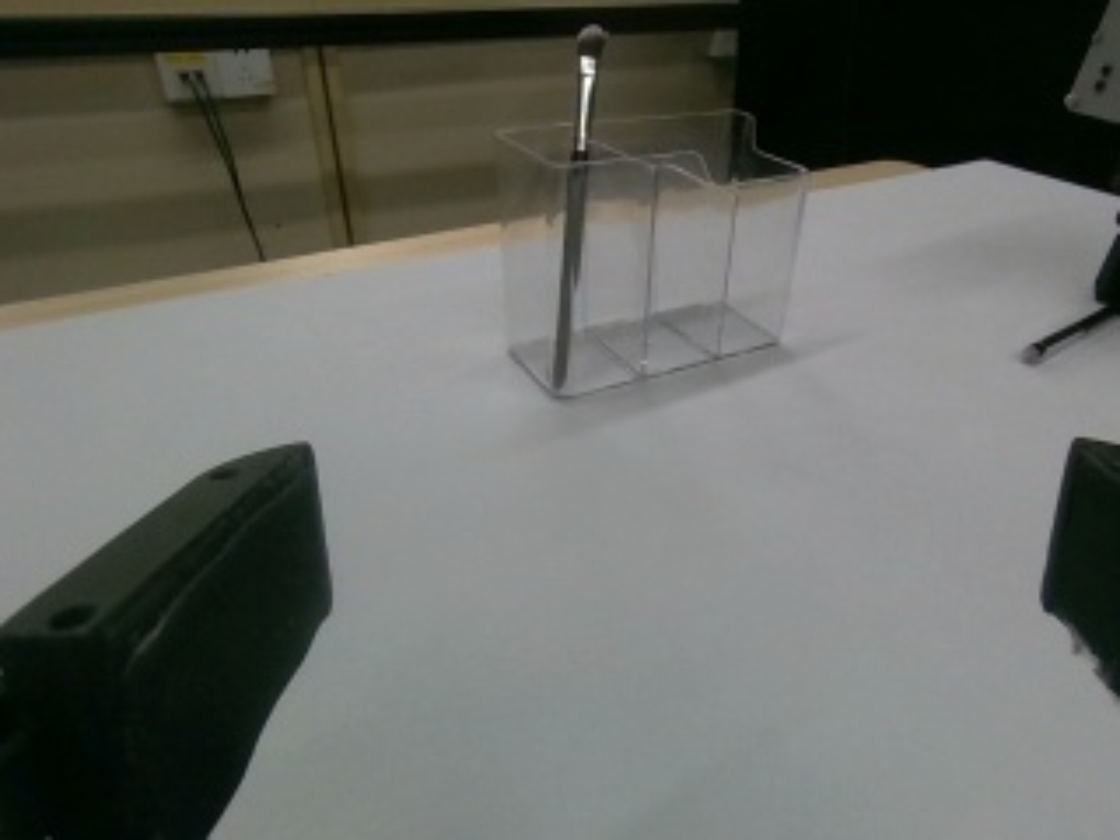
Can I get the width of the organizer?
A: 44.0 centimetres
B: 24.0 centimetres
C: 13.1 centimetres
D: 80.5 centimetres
C
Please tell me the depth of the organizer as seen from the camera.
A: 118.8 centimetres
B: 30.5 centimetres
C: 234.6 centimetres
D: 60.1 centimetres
B
